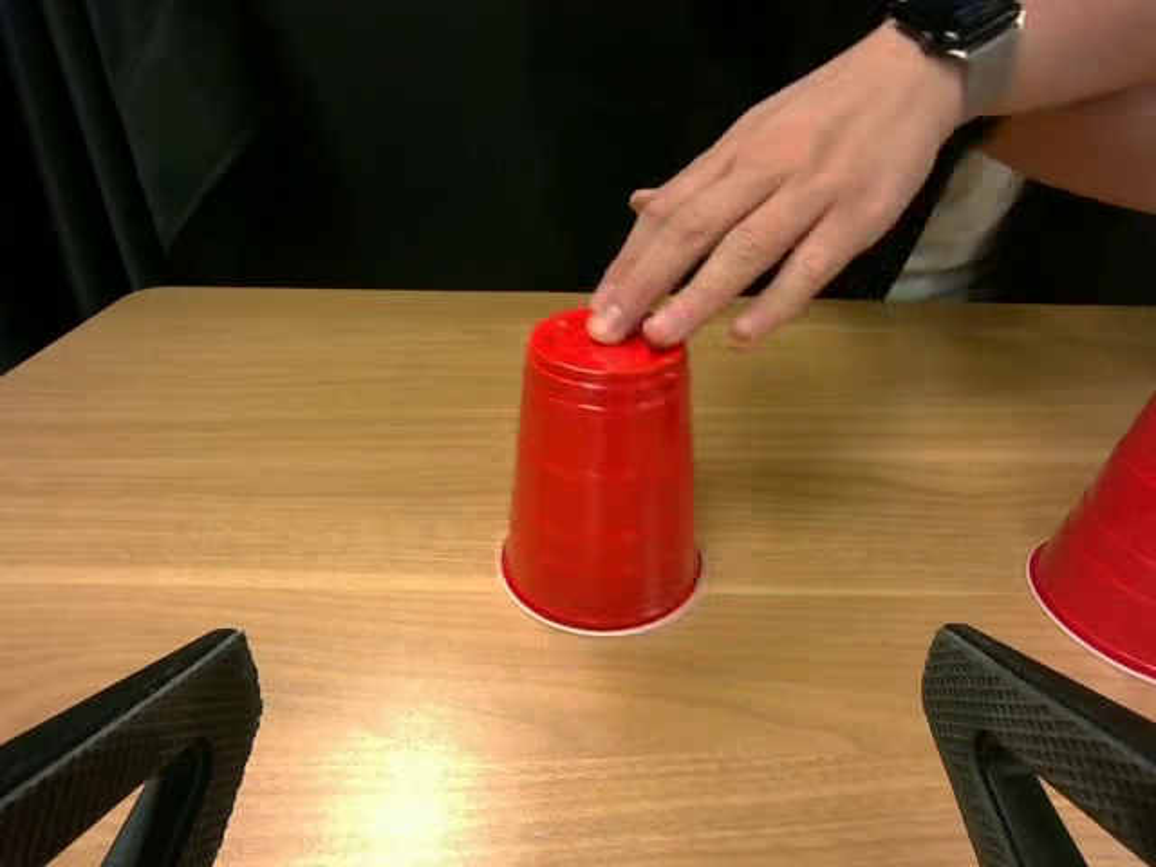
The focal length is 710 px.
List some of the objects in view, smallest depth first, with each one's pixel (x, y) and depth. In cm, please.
red plastic cup: [600, 539], 27.1 cm
red plastic cup: [1097, 577], 28.7 cm
black curtain: [1053, 246], 61.8 cm

